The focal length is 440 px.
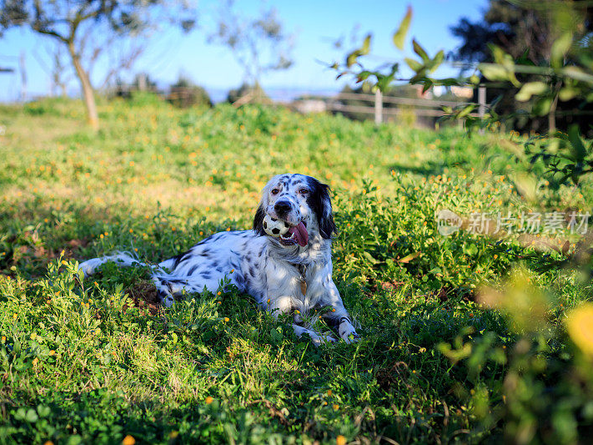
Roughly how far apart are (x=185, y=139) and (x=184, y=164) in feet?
4.18

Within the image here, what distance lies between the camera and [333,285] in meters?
3.26

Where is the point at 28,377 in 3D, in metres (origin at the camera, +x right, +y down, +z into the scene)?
(-1.35, 0.78, 2.20)

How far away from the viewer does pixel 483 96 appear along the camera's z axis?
15.6m

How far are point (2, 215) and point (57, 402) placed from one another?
388 centimetres

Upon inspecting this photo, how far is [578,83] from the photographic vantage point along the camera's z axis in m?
1.50

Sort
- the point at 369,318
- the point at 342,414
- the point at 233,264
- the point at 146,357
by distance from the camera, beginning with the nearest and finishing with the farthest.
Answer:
the point at 342,414 < the point at 146,357 < the point at 369,318 < the point at 233,264

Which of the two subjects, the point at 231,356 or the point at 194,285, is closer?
the point at 231,356

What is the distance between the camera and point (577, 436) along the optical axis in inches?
56.9

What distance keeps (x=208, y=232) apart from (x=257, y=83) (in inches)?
857

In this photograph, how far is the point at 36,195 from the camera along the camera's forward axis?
5.69 meters

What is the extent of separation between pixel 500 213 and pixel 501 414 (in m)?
2.82

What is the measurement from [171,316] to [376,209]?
2057mm

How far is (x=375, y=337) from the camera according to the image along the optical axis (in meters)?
2.62

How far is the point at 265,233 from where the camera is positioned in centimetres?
328

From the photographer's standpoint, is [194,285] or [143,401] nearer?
[143,401]

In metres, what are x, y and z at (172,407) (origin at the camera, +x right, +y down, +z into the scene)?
(-0.59, 0.87, 2.08)

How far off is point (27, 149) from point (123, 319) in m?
8.00

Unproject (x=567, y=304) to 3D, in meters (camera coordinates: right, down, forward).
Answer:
(1.84, 0.55, 3.04)

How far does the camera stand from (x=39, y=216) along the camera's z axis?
5.06 m

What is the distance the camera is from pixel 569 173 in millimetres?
1958

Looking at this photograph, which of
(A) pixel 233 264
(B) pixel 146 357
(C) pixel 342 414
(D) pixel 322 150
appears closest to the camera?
(C) pixel 342 414
